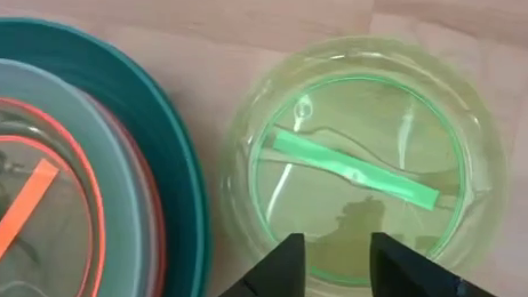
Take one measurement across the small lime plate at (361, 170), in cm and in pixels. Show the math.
Physical size ≈ 16.8 cm
Edges: (226, 227), (488, 113)
Size in pixels = √((488 − 226)² + (227 − 113)²) = 286 px
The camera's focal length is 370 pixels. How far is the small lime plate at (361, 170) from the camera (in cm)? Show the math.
Depth = focal length × physical size ÷ size in pixels = 370 × 16.8 ÷ 286 = 21.7 cm
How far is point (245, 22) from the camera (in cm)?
24.0
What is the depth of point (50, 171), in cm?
19.7
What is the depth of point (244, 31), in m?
0.24
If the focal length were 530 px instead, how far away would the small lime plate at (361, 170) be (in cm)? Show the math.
Depth = focal length × physical size ÷ size in pixels = 530 × 16.8 ÷ 286 = 31.1 cm
